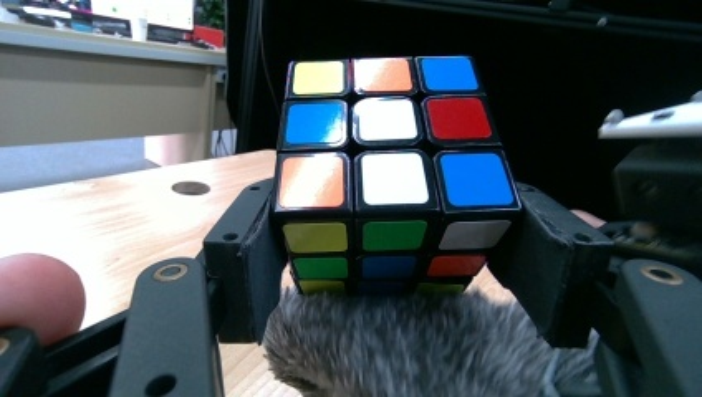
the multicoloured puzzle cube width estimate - 2.3 in
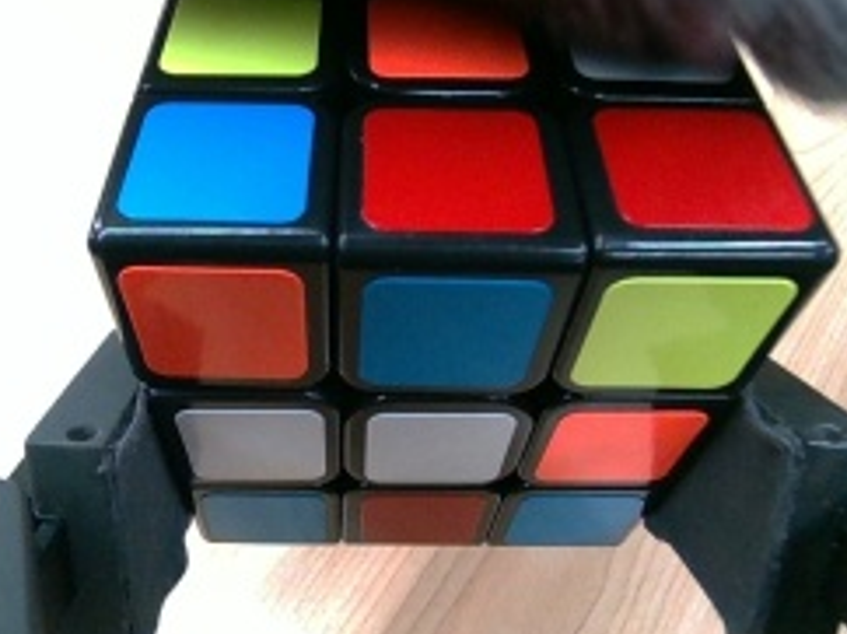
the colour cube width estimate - 2.4 in
